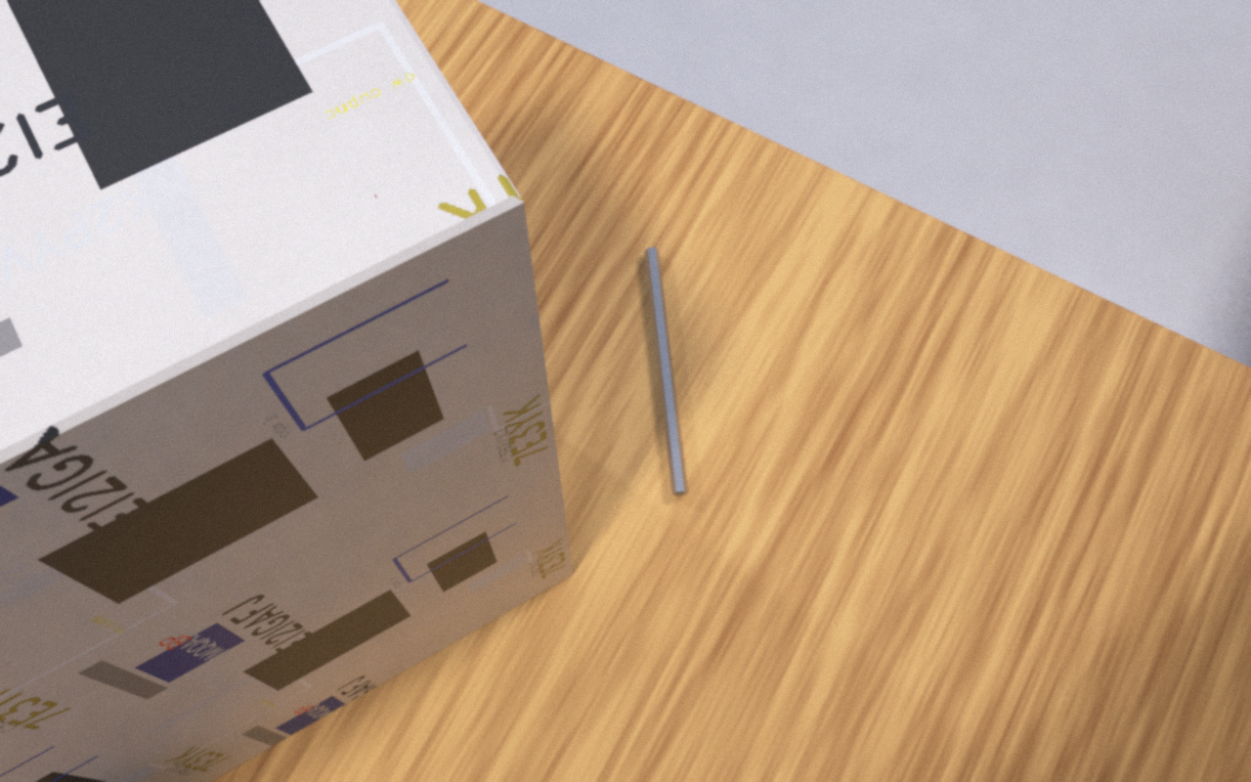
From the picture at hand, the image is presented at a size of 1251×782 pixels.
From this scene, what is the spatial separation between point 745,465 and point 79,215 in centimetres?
18.8

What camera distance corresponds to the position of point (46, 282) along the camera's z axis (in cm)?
11.8

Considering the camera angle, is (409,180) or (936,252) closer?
(409,180)

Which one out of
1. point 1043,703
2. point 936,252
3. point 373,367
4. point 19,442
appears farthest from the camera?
point 936,252

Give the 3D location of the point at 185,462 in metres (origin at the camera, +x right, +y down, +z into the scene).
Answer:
(-0.047, 0.008, 0.131)

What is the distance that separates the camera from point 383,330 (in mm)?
130

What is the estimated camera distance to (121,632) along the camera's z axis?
162mm

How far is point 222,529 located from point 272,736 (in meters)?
0.12

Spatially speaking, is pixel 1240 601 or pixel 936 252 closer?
pixel 1240 601

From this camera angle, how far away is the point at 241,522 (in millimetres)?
153

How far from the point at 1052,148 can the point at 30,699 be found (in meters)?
1.42

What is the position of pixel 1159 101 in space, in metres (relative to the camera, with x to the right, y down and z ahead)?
(0.634, -0.344, 1.446)

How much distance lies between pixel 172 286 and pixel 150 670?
0.09 m

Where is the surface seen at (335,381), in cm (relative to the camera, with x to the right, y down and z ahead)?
(-3.2, -0.1, 13.4)

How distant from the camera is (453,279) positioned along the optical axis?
12.8cm

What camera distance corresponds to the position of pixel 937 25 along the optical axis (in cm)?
148.3

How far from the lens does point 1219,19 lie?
4.891ft

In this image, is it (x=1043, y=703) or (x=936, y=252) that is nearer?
(x=1043, y=703)

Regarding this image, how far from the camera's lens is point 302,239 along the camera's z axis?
12.0 centimetres

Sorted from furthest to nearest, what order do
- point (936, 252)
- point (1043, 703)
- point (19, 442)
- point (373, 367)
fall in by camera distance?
point (936, 252) > point (1043, 703) > point (373, 367) > point (19, 442)

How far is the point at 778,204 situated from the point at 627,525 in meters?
0.09

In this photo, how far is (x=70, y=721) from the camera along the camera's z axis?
0.593 ft

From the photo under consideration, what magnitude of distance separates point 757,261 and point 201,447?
19.6cm
